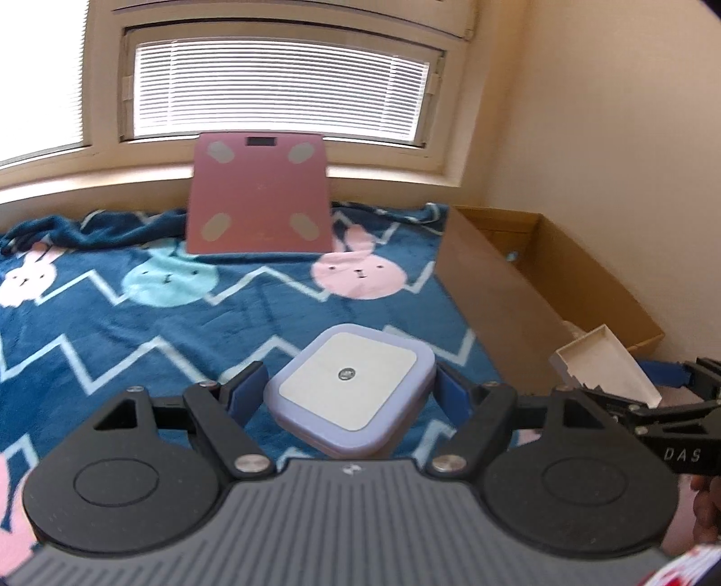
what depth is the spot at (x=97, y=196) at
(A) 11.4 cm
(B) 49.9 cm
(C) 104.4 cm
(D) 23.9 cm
(B) 49.9 cm
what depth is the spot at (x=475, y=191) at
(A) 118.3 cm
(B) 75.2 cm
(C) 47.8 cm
(B) 75.2 cm
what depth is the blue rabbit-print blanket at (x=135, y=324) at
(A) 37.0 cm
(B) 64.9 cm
(A) 37.0 cm
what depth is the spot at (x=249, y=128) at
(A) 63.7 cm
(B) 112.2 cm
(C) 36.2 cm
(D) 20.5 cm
(A) 63.7 cm
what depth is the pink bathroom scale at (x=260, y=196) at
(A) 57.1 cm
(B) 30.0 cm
(A) 57.1 cm
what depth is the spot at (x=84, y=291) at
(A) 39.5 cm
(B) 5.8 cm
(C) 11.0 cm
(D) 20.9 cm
(A) 39.5 cm
